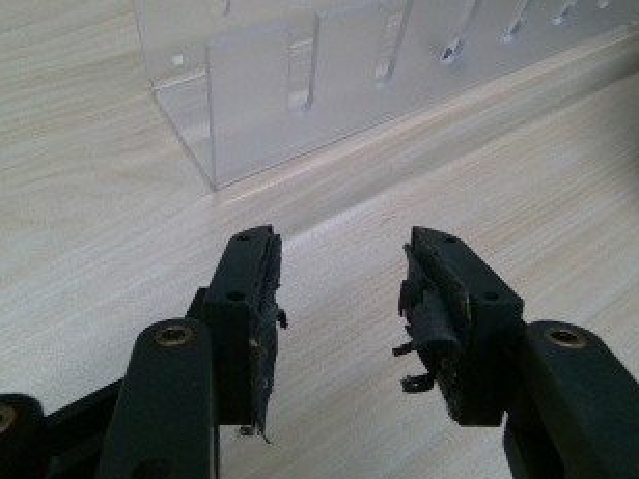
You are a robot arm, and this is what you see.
The spot at pixel (227, 210) and the spot at pixel (299, 378): which of them is farther from the lens?
Answer:
The spot at pixel (227, 210), it's more distant.
Which is further off, the spot at pixel (63, 380) or the spot at pixel (637, 363)?
Answer:
The more distant is the spot at pixel (637, 363).
Depth reading at the spot at pixel (577, 94)? (in centimeters)
Answer:
It's about 25.4 cm away.
how far between the spot at pixel (318, 135) and the spot at pixel (637, 363)
(in centimeters)
Answer:
Estimated: 15.3 cm.
What depth would a depth sensor at the camera report for the spot at pixel (382, 156)? (in centimeters)
Answer:
Maybe 20.7 cm.
depth of the spot at pixel (318, 135)
(in centimeters)
Answer:
I'd say 19.2 cm.
